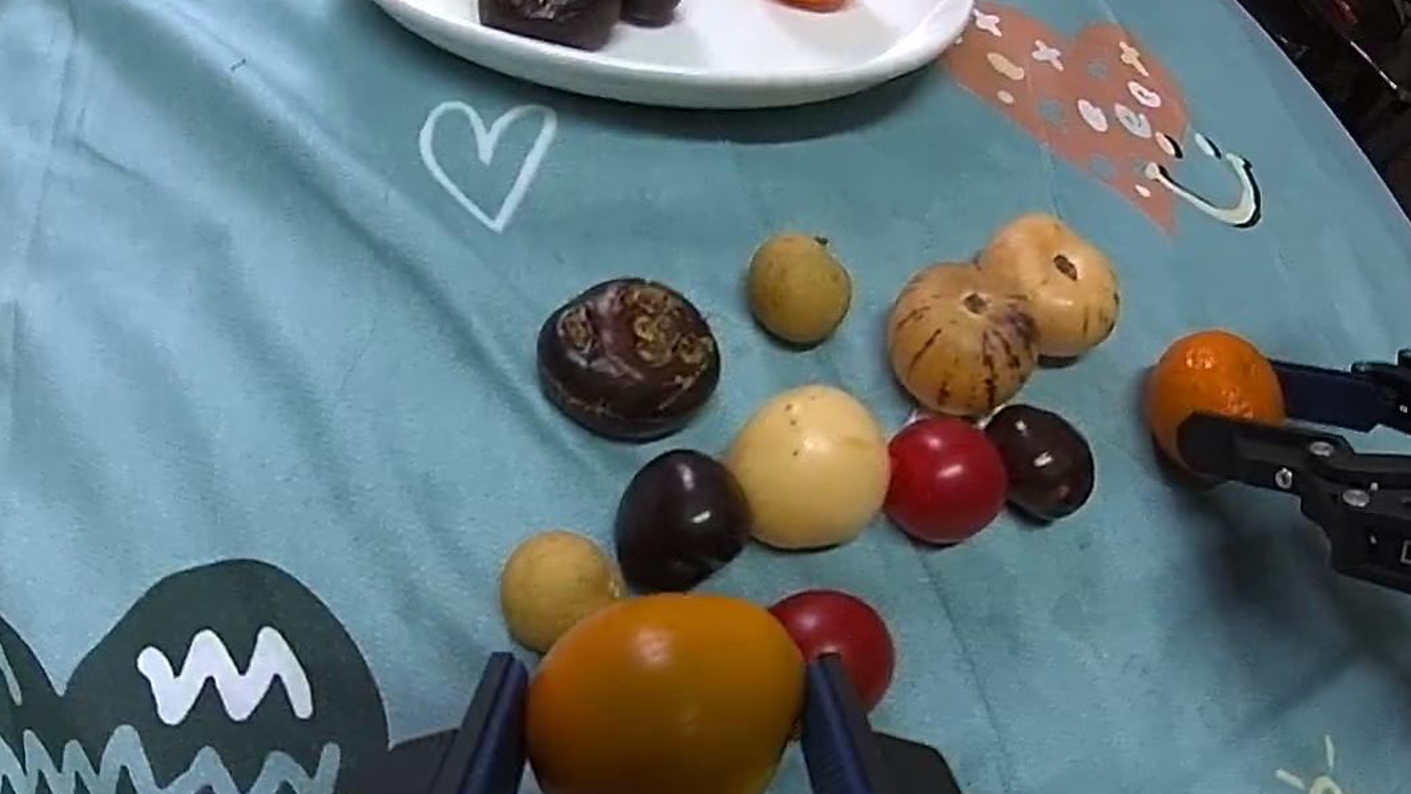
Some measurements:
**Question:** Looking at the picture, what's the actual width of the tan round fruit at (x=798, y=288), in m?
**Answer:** 0.026m.

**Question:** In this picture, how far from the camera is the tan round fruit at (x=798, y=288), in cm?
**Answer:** 20.4cm.

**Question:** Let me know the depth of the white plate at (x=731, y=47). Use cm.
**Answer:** 26.2cm.

